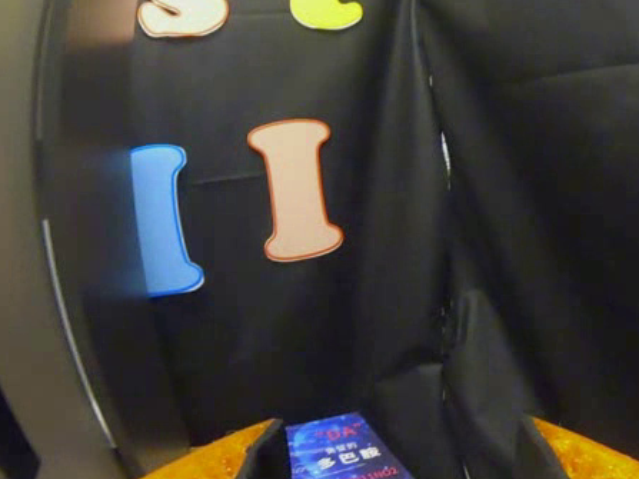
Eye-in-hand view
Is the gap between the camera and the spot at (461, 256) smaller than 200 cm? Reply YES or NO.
YES

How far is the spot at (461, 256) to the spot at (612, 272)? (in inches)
15.8 in

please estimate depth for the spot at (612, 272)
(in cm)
53.7 cm

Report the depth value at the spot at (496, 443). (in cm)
83.2 cm

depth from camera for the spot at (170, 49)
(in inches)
30.5 in

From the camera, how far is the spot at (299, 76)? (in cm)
88.3 cm

